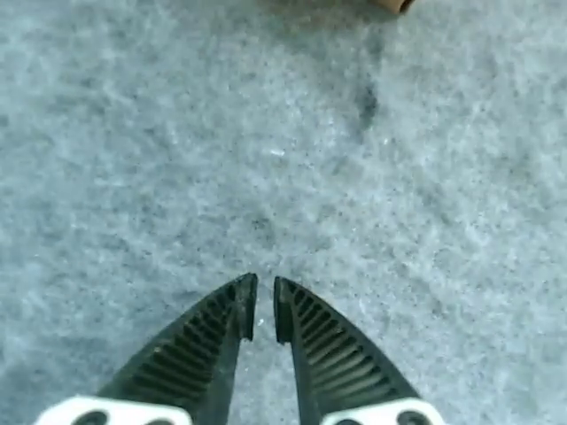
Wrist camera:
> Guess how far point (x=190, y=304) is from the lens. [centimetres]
12.8 cm
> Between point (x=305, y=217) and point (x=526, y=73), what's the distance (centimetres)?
10.3 cm
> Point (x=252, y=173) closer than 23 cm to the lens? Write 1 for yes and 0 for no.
1
